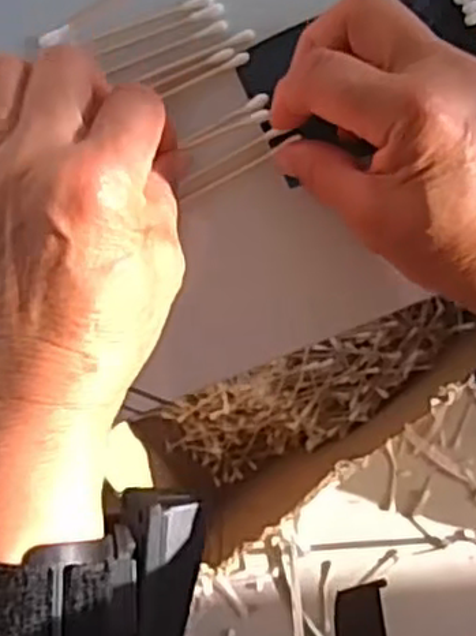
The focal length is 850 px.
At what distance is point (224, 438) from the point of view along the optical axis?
0.815m

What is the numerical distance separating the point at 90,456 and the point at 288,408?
46.9 centimetres

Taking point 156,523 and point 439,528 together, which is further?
point 439,528

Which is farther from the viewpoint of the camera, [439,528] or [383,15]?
[439,528]

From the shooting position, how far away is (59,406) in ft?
0.914

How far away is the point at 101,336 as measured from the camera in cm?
27.9

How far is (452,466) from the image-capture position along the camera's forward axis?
2.741ft

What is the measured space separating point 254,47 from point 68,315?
0.461 ft

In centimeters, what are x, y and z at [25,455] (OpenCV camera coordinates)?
(-6.7, 4.3, 27.5)

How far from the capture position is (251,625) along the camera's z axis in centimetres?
87.8

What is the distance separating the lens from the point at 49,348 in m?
0.277

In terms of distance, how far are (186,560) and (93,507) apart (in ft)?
0.158

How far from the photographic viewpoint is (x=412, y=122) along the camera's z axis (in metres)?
0.266

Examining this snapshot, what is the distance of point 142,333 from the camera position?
29.2 cm

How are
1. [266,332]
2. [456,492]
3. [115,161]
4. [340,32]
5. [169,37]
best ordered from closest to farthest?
1. [115,161]
2. [340,32]
3. [169,37]
4. [266,332]
5. [456,492]

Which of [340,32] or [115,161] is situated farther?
[340,32]

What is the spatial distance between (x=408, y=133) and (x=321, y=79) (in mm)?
39

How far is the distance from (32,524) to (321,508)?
2.017ft

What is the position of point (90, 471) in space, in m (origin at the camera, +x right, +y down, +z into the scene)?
(-0.049, 0.050, 0.290)

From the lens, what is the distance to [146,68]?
332 millimetres

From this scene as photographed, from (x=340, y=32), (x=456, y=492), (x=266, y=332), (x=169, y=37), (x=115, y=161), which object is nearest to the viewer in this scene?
(x=115, y=161)

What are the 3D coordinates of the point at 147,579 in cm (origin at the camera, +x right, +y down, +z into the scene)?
(-3.1, 9.0, 30.6)

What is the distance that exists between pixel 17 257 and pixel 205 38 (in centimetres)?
12.4
